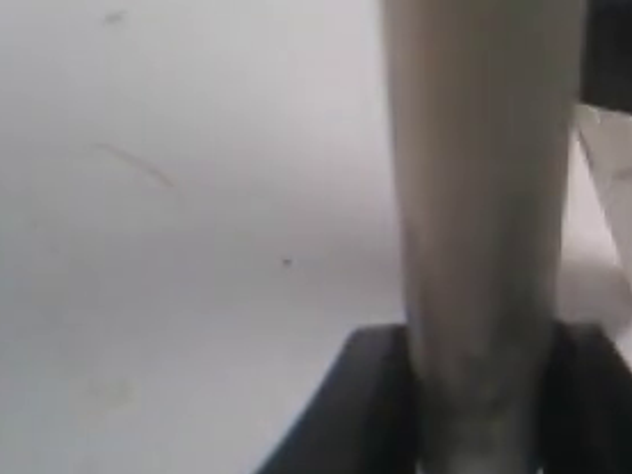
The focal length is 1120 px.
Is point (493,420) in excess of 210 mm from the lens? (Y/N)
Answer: N.
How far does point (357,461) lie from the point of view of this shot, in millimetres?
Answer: 90 mm or so.
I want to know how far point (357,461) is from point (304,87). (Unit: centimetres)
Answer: Looks like 10.3 cm.
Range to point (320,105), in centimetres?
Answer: 18.6 cm, roughly.
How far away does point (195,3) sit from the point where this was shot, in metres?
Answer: 0.177 m.
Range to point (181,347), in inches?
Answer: 7.0 in from the camera.
